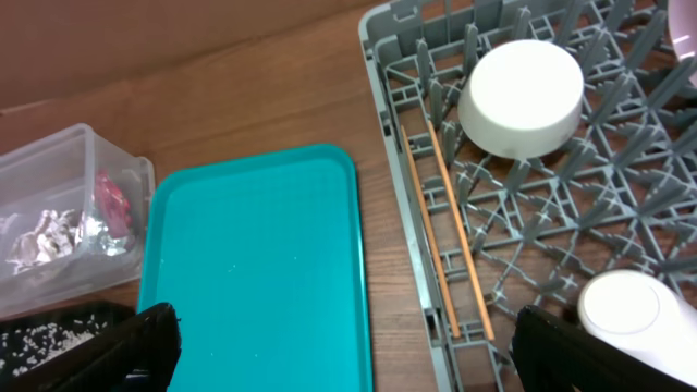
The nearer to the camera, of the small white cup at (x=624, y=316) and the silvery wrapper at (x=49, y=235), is the small white cup.
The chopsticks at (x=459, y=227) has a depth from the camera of 0.37 metres.
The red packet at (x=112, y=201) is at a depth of 0.46 metres.
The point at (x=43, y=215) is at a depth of 0.52 metres.
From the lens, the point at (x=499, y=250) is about 0.37 metres away.
